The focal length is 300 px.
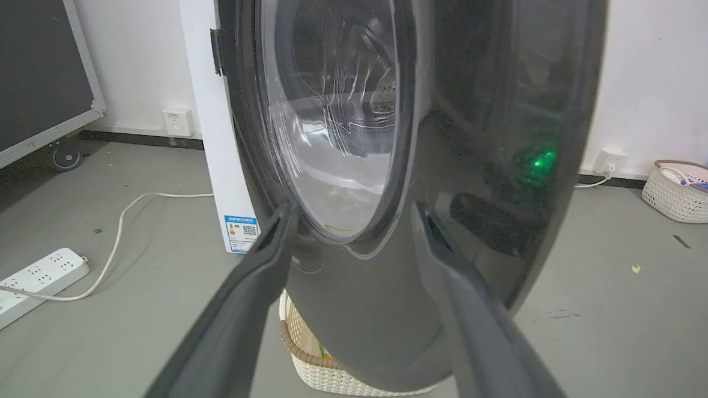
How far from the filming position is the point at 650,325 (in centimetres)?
64.5

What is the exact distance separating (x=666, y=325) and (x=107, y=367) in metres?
1.190

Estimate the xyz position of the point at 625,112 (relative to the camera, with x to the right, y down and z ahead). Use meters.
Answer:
(0.989, -0.315, 0.999)

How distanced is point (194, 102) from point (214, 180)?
0.654m

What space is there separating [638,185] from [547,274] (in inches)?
33.26

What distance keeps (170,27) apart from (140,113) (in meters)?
0.361

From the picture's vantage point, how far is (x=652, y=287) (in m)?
0.741

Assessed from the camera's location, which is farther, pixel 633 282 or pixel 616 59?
pixel 616 59

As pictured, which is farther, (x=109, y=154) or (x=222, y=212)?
(x=109, y=154)

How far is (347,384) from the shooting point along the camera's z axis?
441mm

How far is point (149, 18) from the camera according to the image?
90.8 centimetres

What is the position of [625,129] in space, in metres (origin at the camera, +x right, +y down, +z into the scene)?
(1.024, -0.263, 1.038)

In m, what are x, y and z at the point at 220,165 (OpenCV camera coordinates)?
(-0.255, -0.063, 0.558)

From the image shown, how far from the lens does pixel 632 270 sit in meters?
0.789

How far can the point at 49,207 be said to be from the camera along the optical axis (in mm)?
830

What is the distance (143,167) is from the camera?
40.62 inches

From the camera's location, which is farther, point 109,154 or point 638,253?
point 109,154

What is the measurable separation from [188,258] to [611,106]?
1.439 metres

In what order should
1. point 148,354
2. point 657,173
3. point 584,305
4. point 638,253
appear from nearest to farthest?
point 148,354 → point 584,305 → point 638,253 → point 657,173

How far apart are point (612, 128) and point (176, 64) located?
1591mm

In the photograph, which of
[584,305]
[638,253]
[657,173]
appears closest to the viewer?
[584,305]

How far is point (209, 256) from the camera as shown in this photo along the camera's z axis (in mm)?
721

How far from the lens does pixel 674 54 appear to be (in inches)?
34.58
